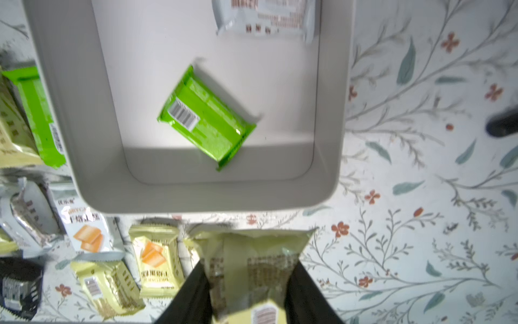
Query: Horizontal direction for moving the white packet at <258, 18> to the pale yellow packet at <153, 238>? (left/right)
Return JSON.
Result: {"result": "left"}
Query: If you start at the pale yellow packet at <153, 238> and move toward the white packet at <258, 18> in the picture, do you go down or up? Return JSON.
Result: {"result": "up"}
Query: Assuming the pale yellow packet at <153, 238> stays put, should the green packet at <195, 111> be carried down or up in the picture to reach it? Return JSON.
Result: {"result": "down"}
